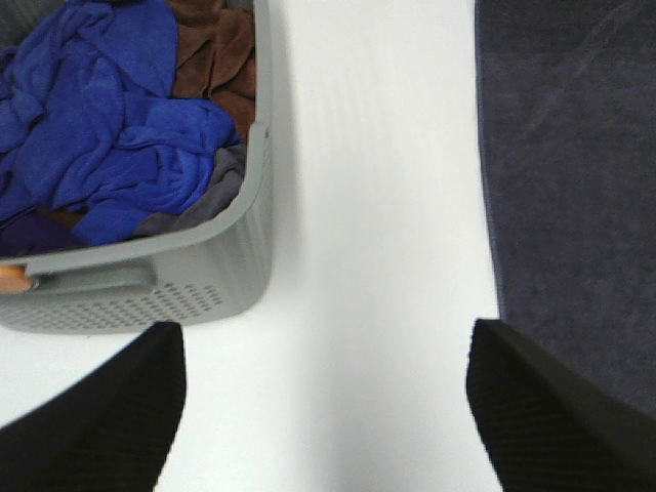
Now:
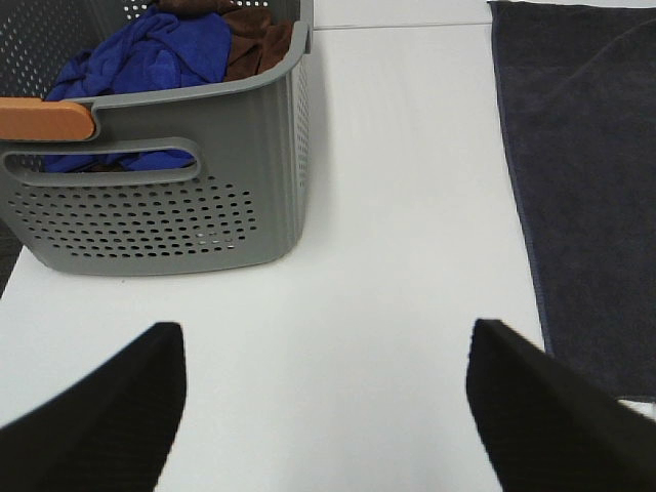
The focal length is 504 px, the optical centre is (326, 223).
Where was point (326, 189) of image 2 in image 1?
[294, 219]
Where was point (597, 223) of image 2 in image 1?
[566, 261]
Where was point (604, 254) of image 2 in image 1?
[569, 297]
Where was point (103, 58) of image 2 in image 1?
[33, 67]
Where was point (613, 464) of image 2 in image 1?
on the gripper
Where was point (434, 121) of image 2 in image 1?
[408, 129]
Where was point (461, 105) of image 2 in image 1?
[438, 106]
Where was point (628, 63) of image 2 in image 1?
[619, 49]
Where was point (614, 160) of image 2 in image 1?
[591, 181]
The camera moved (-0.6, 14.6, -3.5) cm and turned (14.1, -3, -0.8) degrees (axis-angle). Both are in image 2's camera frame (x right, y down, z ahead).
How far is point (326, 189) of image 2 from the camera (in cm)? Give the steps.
Match in image 1: (294, 219)
Lens distortion: small
Corrected for the turn = (294, 219) rotated by (-14.1, 3, 0.8) degrees = (319, 345)
Parallax in y = 345 - 189 = 156 px
Pixels from centre = 345 - 223 = 122 px
Depth = (focal length * move down - pixels from centre * move ahead) / parallax = (504 * 14.6 - 122 * (-3.5)) / 156 = (7358.4 - (-427)) / 156 = 7785.4 / 156 = 49.9 cm
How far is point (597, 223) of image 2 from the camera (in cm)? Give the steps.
Match in image 1: (566, 261)
Lens distortion: small
Corrected for the turn = (566, 261) rotated by (-14.1, 3, 0.8) degrees = (612, 398)
Parallax in y = 398 - 223 = 175 px
Pixels from centre = 398 - 223 = 175 px
Depth = (focal length * move down - pixels from centre * move ahead) / parallax = (504 * 14.6 - 175 * (-3.5)) / 175 = (7358.4 - (-612.5)) / 175 = 7970.9 / 175 = 45.5 cm
